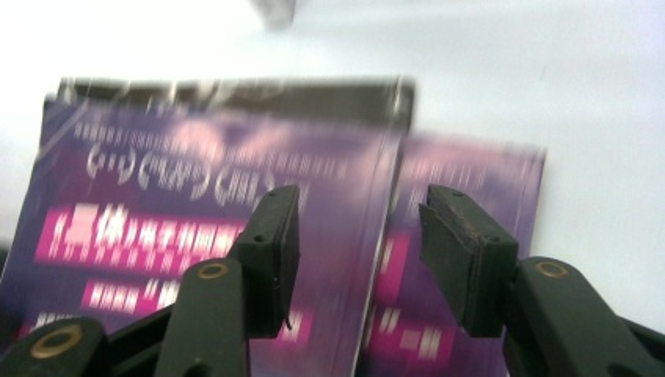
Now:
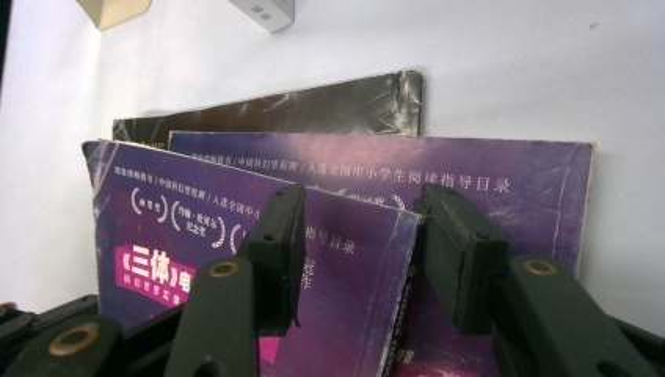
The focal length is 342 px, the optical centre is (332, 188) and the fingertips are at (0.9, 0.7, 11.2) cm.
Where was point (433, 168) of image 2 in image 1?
[424, 162]
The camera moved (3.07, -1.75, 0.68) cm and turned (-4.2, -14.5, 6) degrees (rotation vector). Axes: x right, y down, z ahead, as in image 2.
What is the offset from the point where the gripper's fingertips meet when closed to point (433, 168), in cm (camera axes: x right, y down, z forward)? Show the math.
Match in image 1: (424, 162)
Lens distortion: small
Corrected for the turn = (424, 162) rotated by (4.2, 14.5, -6) degrees = (522, 117)
Parallax in x = 522 − 433 = 89 px
Pixels from centre = 522 − 332 = 190 px
Depth = (focal length × move right − pixels from centre × move ahead) ÷ parallax = (342 × 3.07 − 190 × 0.68) ÷ 89 = (1049.94 − 129.2) ÷ 89 = 920.74 ÷ 89 = 10.3 cm
Right of the camera = (x − centre x) × depth ÷ focal length = (433 − 332) × 10.3 ÷ 342 = 3.0 cm
Down from the camera = (y − centre y) × depth ÷ focal length = (168 − 188) × 10.3 ÷ 342 = -0.6 cm
From the fingertips = (right, down, depth) − fingertips = (3.0, -0.6, 10.3) − (0.9, 0.7, 11.2) = (2.1, -1.3, -0.9) cm
If I closed now, would that point be between the fingertips? maybe
